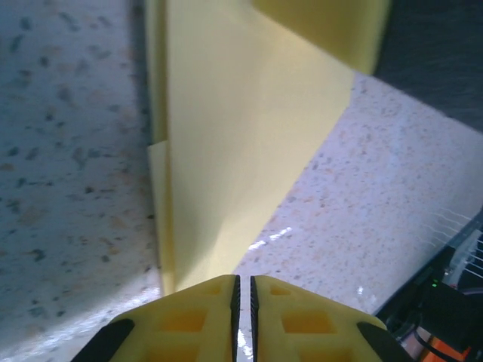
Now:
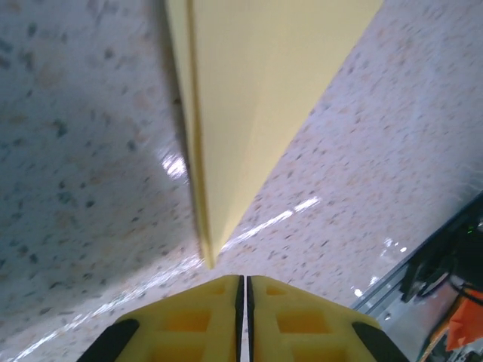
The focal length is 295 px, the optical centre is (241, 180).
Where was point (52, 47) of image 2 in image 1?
[40, 190]
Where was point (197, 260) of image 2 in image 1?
hidden
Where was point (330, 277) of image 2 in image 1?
hidden
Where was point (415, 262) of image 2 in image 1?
[383, 315]
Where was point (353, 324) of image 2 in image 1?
on the gripper
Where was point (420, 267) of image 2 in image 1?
[388, 320]
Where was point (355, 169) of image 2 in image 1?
[319, 244]
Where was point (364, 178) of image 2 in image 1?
[329, 250]
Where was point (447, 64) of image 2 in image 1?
[405, 148]
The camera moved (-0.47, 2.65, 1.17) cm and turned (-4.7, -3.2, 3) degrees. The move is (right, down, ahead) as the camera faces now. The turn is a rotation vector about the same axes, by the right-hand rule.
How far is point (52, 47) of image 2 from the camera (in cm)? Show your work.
Match in image 1: (40, 190)
Lens distortion: small
Corrected for the turn = (40, 190) rotated by (4.7, 3.2, -3) degrees = (64, 176)
Shift in y = 176 − 47 = 129 px
Pixels from centre = 176 − 180 = -4 px
Depth = (focal length × move down − pixels from centre × move ahead) ÷ shift = (295 × 2.65 − (-4) × 1.17) ÷ 129 = (781.75 − (-4.68)) ÷ 129 = 786.43 ÷ 129 = 6.1 cm
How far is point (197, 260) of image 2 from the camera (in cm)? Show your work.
Match in image 1: hidden, so can't triangulate
Depth by eye ≈ 11.2 cm
